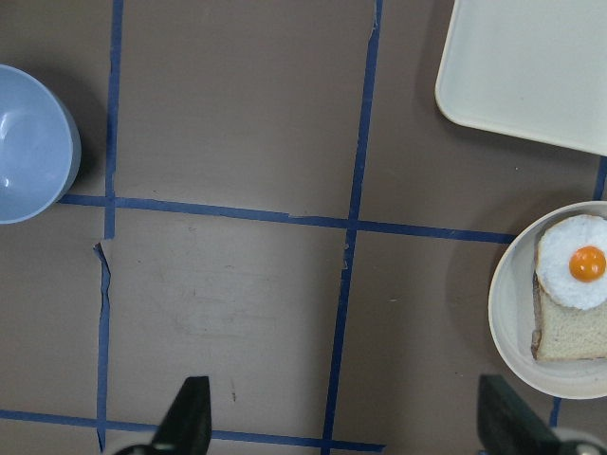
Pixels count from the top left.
In the camera frame (x right, y down, z forward), what are the coordinates of the bread if the origin is placed at the point where the gripper's fingertips meet? Use centimeters.
(24.8, 4.9, 27.7)
Express the fried egg's location in a fingertip-centered frame whose axes match the camera (x right, y down, z forward). Units: centimeters.
(23.9, -3.8, 25.5)
